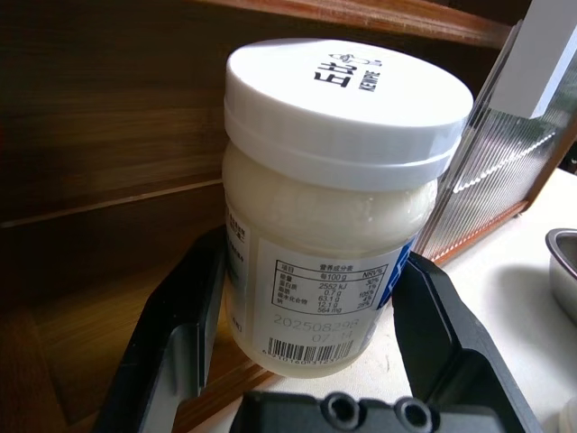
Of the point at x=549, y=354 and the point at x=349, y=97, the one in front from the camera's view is the point at x=349, y=97.
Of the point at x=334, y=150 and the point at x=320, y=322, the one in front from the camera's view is the point at x=334, y=150.
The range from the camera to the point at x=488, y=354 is 6.7 cm.
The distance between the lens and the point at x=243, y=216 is 7.6 cm.
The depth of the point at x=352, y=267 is 7.5 cm.
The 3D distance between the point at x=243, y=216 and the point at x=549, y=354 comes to 24.6 cm.
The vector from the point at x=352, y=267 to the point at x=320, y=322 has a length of 2.0 cm.
